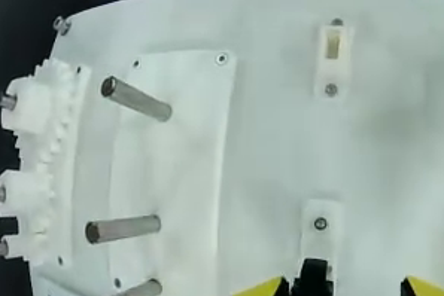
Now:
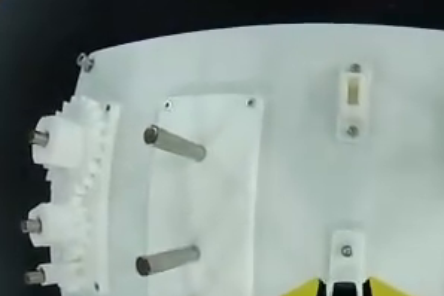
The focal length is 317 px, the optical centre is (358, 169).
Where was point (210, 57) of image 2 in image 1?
[185, 13]
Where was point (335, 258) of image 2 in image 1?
[308, 231]
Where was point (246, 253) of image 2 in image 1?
[210, 224]
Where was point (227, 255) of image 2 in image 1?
[189, 225]
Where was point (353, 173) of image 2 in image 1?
[331, 136]
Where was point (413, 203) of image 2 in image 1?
[397, 172]
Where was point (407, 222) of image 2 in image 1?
[389, 193]
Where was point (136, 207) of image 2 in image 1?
[99, 174]
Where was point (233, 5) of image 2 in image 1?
out of view
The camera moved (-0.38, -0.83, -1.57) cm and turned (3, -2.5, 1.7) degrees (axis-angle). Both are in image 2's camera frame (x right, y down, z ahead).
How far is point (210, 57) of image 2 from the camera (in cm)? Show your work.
In image 1: (185, 13)
Lens distortion: too large to triangulate
Depth by eye: about 15.5 cm
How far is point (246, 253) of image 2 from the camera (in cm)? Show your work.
In image 1: (210, 224)
Lens distortion: too large to triangulate
Depth by eye: about 13.8 cm
